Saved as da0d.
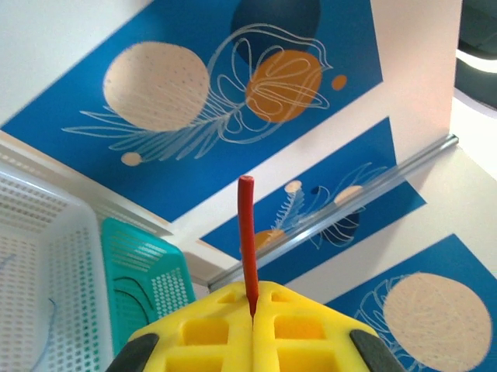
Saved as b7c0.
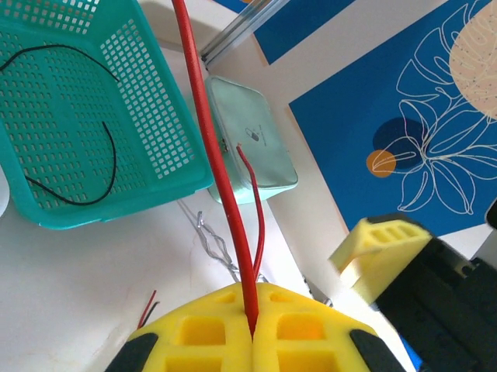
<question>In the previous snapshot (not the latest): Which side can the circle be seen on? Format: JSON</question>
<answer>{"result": "left"}</answer>
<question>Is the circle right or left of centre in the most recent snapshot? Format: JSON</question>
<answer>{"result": "right"}</answer>
